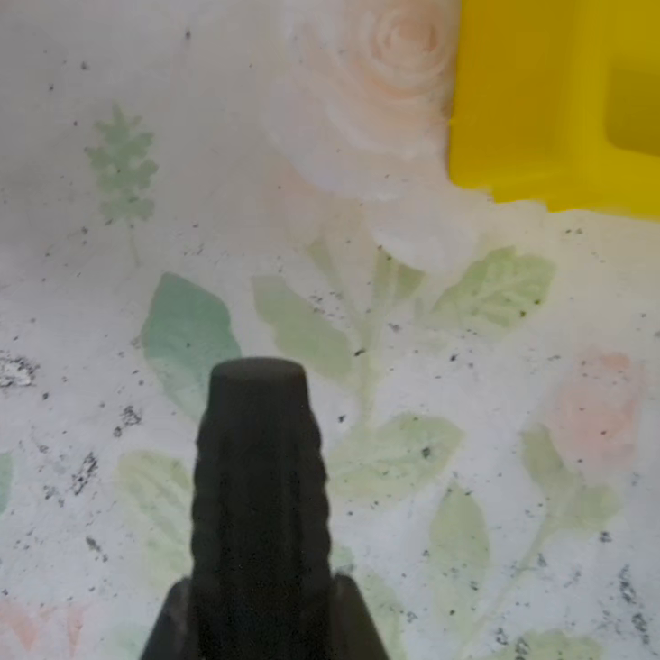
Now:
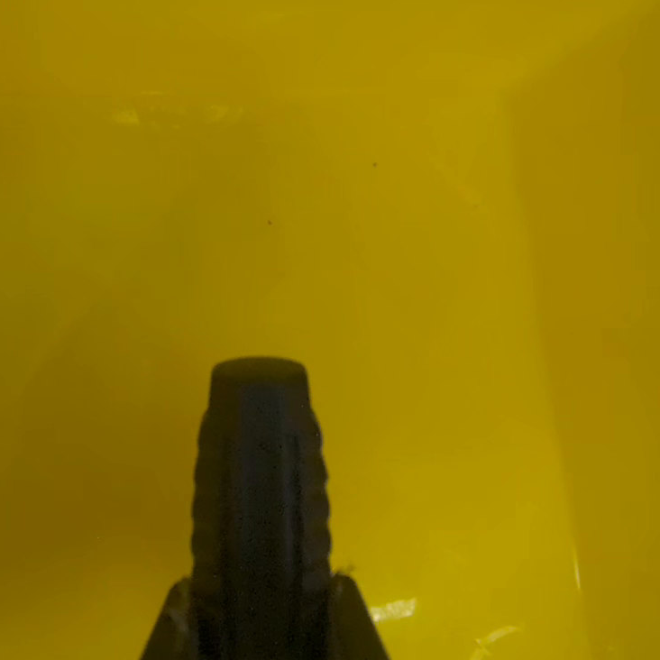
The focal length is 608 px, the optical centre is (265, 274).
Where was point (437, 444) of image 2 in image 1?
out of view
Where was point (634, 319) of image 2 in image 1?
out of view
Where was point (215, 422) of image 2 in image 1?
on the gripper
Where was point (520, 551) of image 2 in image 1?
out of view
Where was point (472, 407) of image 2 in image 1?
out of view
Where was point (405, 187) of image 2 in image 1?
out of view
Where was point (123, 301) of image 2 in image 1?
out of view
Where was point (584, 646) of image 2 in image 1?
out of view
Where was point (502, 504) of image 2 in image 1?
out of view
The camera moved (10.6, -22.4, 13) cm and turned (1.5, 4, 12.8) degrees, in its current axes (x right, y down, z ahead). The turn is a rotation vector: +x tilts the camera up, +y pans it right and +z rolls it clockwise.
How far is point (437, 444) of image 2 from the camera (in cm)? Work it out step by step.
Match in image 1: out of view, so can't triangulate
Depth: about 14.4 cm
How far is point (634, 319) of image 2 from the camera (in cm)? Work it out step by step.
Match in image 1: out of view, so can't triangulate
Depth: about 12.4 cm
